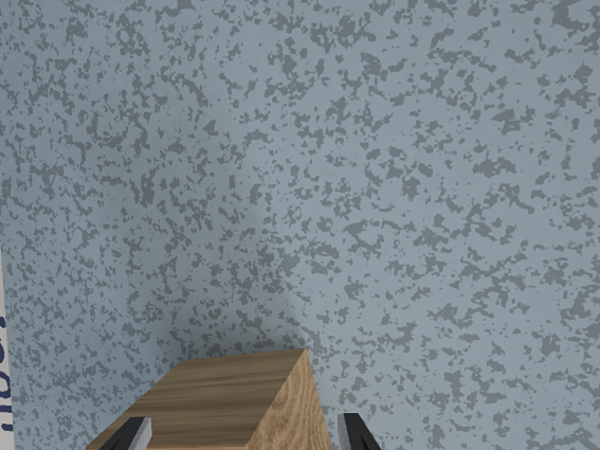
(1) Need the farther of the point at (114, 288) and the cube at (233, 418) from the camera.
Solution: point at (114, 288)
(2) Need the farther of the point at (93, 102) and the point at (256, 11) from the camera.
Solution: point at (93, 102)
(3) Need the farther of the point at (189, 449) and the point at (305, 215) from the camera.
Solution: point at (305, 215)
